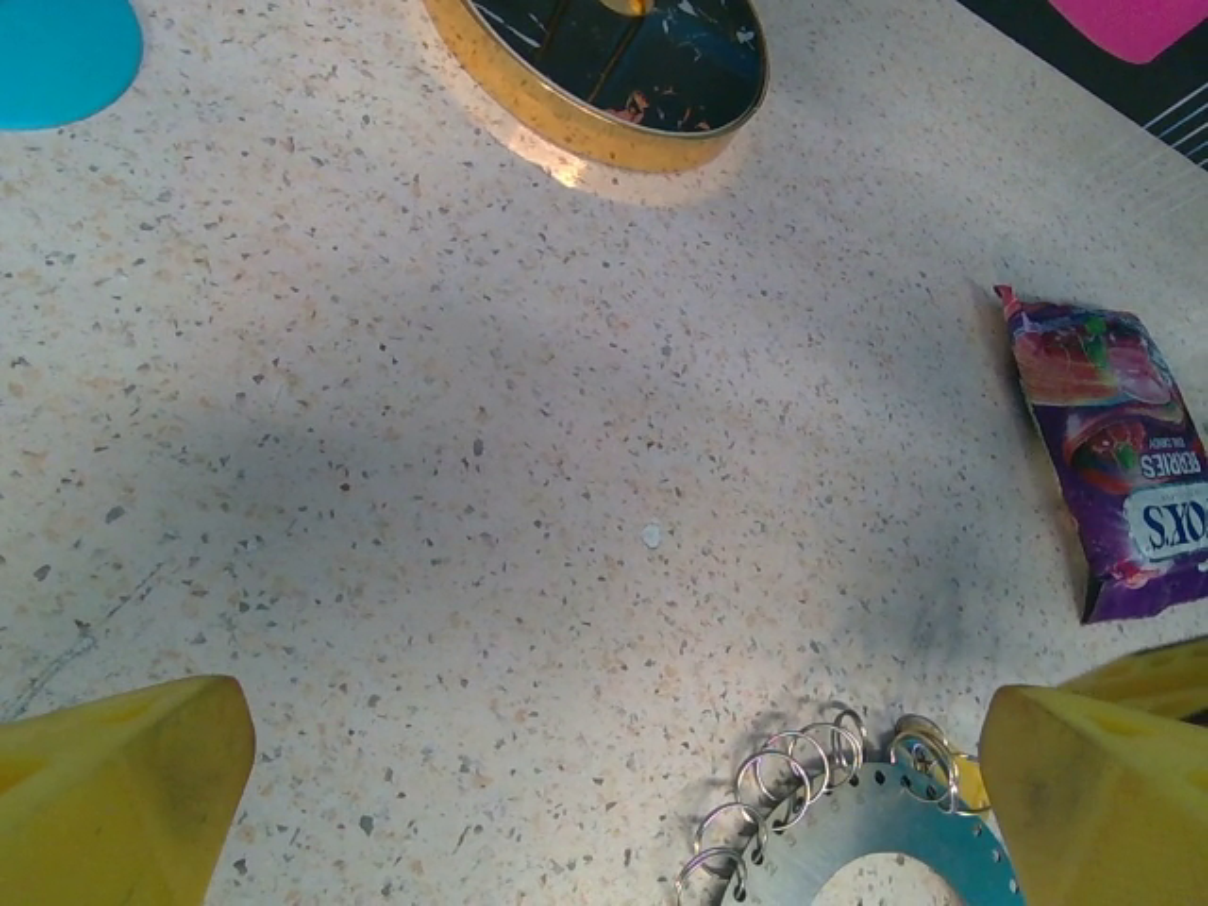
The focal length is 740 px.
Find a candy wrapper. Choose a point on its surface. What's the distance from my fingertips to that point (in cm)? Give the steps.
Where the fingertips would meet: pixel (613, 721), depth ≈ 9.3 cm
Candy wrapper: pixel (1122, 438), depth ≈ 34.1 cm
Forward = object depth − fingertip depth = 34.1 − 9.3 = 24.8 cm
Right of the fingertips ≈ 24.2 cm
Down from the fingertips ≈ -4.0 cm
Distance = √(forward² + right² + down²) = √(24.8² + 24.2² + (-4.0)²) = 34.9 cm
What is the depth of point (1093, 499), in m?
0.33
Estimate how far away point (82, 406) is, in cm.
18.1
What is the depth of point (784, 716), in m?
0.24
